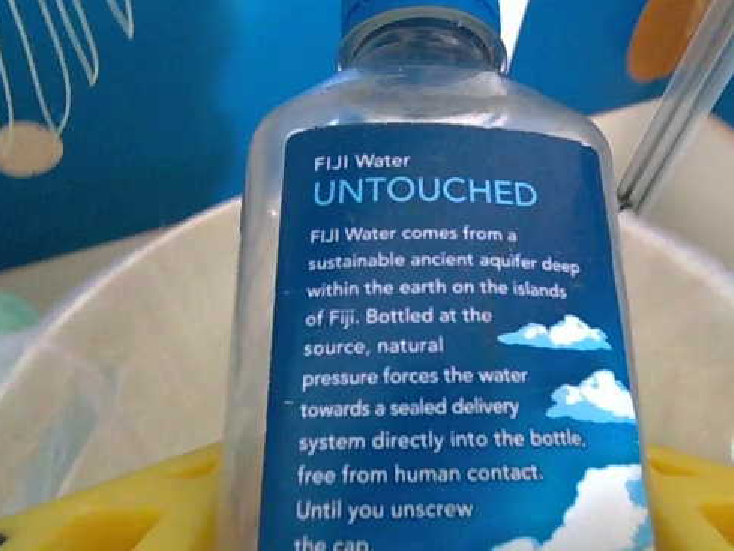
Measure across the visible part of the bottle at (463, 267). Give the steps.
Actual span ≈ 4.6 cm
Endpoints: (239, 267), (620, 267)
Apparent span = 620 − 239 = 381 px
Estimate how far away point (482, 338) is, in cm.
6.2
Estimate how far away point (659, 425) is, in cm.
25.7
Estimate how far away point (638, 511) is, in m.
0.060
